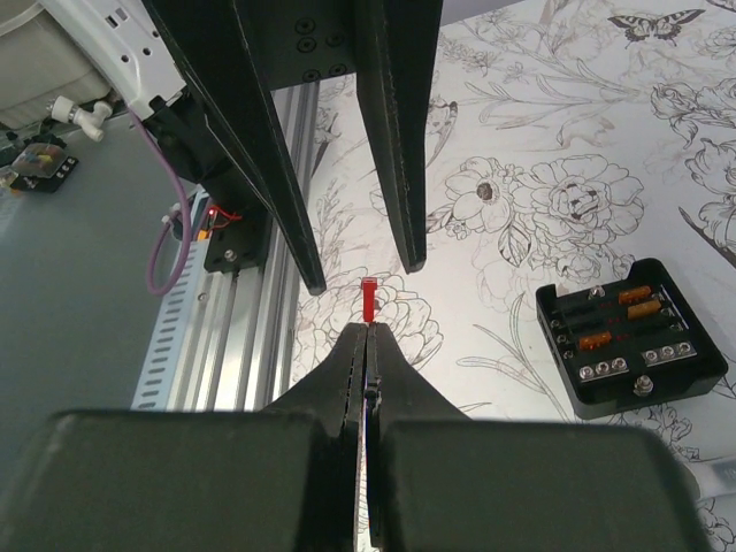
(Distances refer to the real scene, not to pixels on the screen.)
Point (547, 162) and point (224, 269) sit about 336 millimeters from each other.
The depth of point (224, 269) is 467 millimeters.
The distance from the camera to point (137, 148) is 685 millimeters.
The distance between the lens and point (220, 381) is 401 millimeters.
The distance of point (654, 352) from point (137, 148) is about 715 millimeters.
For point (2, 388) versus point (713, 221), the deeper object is point (2, 388).
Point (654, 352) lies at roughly 280 millimeters from the camera.
